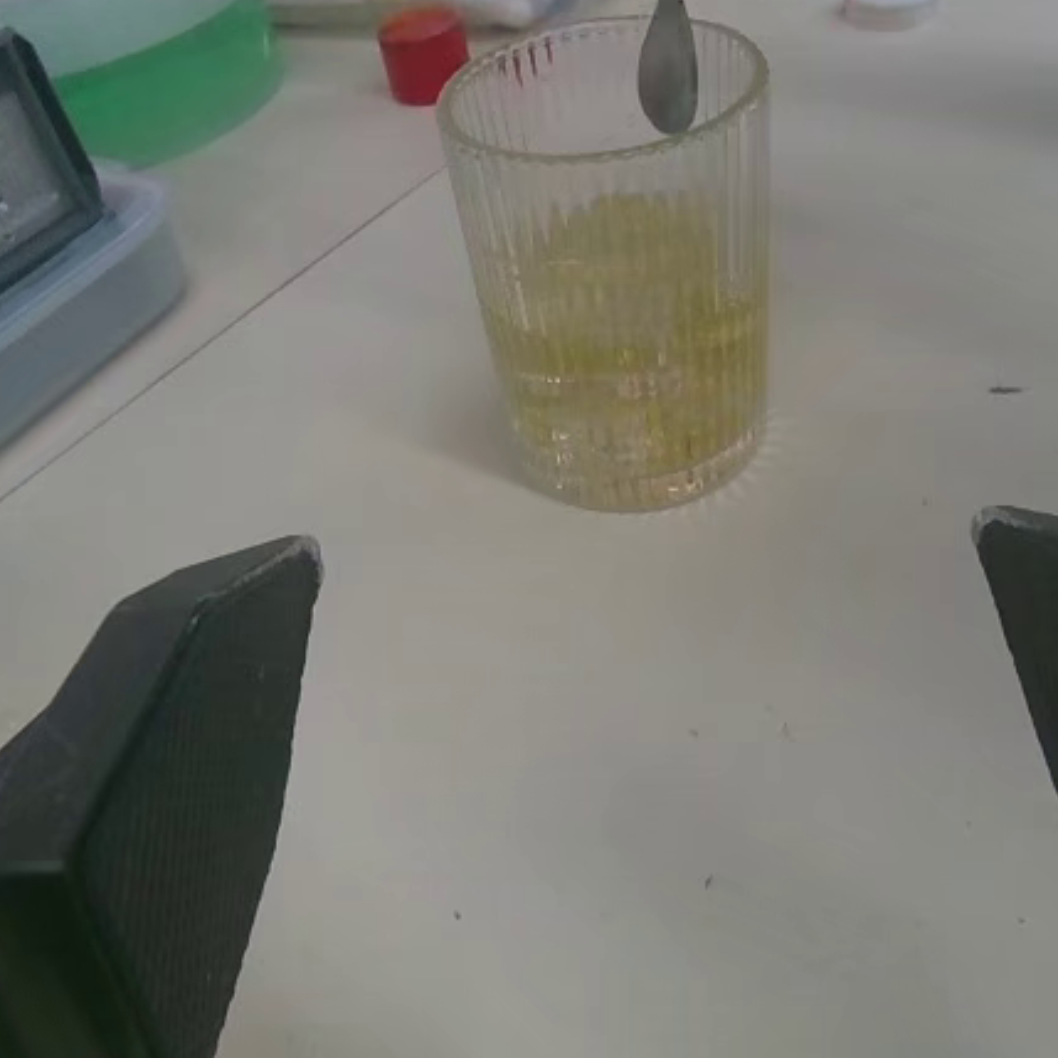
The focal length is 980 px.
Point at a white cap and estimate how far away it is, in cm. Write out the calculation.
Pixel: (881, 3)
Opposite edges: (844, 2), (935, 2)
Apparent size = 935 - 844 = 91 px
Actual size: about 3.8 cm
Distance = focal length * actual size / apparent size = 980 * 3.8 / 91 = 40.9 cm
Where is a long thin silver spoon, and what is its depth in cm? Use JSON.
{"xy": [667, 70], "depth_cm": 21.5}
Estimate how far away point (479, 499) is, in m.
0.251
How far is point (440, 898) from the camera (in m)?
0.176
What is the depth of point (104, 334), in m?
0.311
